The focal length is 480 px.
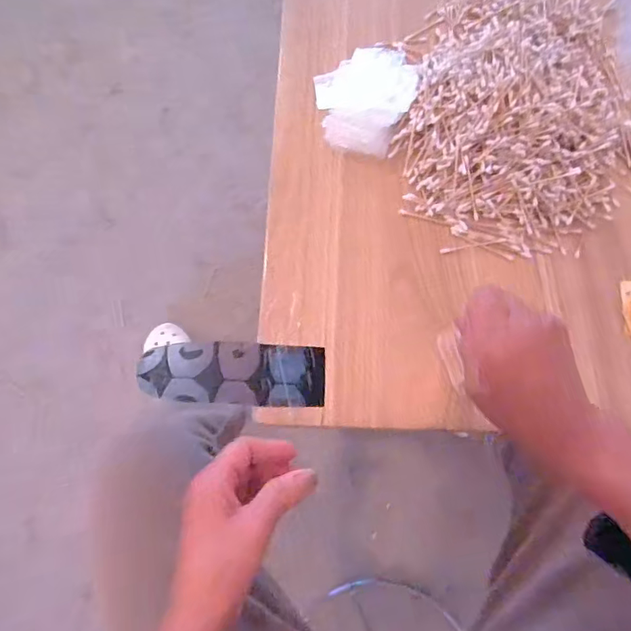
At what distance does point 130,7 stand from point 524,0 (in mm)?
1369

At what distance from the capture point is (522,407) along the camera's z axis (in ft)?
1.045

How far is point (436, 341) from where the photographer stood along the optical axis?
1.537 ft

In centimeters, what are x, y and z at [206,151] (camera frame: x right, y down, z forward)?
(-28.4, -42.4, 123.9)

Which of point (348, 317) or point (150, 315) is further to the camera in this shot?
point (150, 315)

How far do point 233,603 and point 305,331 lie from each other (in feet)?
0.812

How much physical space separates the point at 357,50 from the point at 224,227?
1.992 feet

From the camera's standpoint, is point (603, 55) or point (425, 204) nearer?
point (425, 204)

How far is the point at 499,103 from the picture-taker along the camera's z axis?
0.515 meters

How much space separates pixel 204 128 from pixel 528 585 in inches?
47.65

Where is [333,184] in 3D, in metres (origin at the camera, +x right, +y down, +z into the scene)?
(0.021, -0.153, 0.557)

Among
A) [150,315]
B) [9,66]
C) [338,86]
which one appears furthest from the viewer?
[9,66]

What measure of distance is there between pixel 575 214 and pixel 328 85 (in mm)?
328

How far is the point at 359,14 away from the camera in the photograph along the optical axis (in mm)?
661

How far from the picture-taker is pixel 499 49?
0.527 meters

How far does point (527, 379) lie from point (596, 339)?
0.221 metres

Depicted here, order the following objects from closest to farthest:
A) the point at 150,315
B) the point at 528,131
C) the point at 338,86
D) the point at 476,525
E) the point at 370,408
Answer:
the point at 370,408, the point at 528,131, the point at 338,86, the point at 476,525, the point at 150,315

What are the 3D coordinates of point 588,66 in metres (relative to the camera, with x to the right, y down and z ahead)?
(0.344, -0.315, 0.603)

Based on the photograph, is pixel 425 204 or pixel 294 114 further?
pixel 294 114

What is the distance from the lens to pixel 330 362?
471 millimetres

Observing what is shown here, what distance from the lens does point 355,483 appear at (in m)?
0.924

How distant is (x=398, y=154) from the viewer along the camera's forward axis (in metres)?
0.562

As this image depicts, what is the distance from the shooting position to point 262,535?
0.326 meters
